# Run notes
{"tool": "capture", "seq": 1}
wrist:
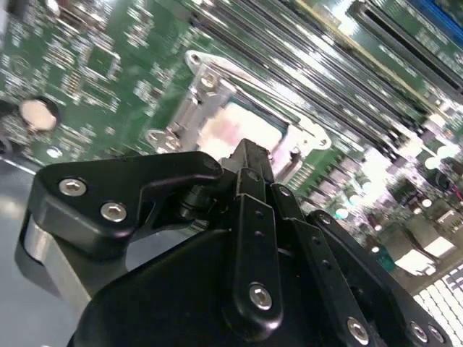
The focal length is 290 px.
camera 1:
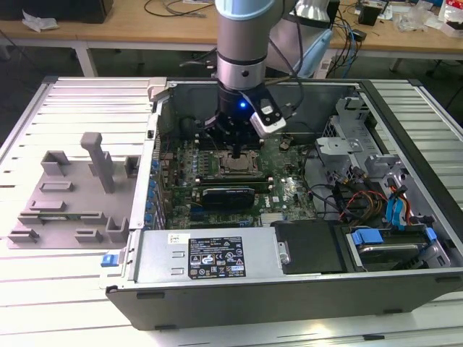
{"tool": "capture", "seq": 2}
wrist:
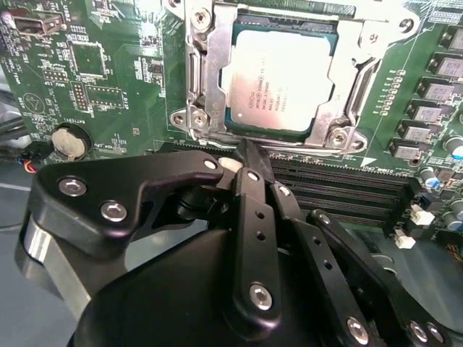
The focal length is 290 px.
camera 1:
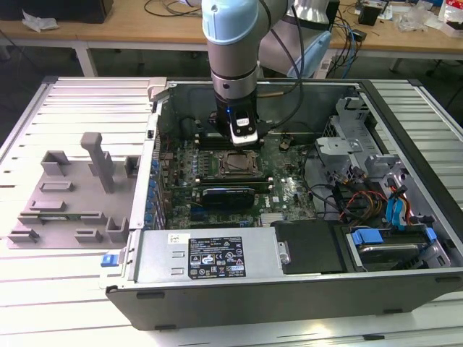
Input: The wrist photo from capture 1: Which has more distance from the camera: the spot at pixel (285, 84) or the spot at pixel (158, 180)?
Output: The spot at pixel (285, 84)
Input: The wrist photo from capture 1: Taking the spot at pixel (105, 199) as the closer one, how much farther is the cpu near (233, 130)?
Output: 103 millimeters
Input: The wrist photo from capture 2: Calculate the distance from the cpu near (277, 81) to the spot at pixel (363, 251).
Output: 79 millimeters
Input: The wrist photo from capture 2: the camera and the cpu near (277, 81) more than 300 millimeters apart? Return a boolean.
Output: False
